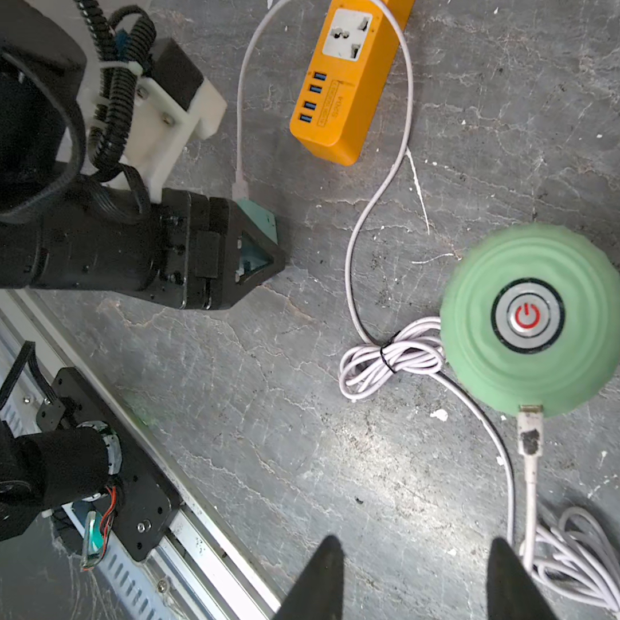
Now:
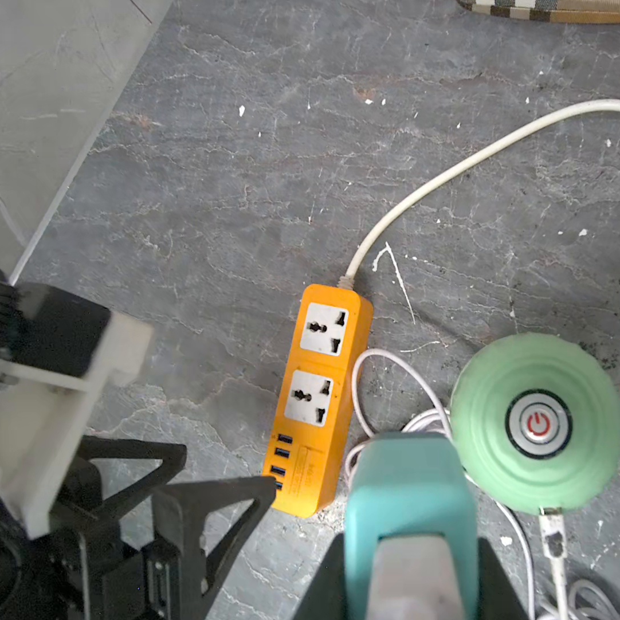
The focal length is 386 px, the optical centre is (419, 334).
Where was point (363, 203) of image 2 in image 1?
[385, 103]
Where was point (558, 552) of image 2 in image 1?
[532, 450]
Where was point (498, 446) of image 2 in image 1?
[480, 334]
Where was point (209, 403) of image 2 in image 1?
hidden
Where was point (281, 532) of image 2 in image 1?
[288, 428]
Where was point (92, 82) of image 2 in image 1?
out of view
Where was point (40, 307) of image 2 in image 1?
moved
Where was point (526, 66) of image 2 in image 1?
out of view
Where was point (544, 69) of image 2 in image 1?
out of view
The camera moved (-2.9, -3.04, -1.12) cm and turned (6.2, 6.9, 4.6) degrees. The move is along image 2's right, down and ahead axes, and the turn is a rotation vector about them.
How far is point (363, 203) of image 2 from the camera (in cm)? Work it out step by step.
Same point in image 1: (385, 103)
Lens distortion: small, but non-square pixels can throw off triangulation
Depth by eye: about 33.1 cm
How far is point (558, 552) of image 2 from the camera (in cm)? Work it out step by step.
Same point in image 1: (532, 450)
Lens distortion: small, but non-square pixels can throw off triangulation
Depth by eye: about 16.8 cm
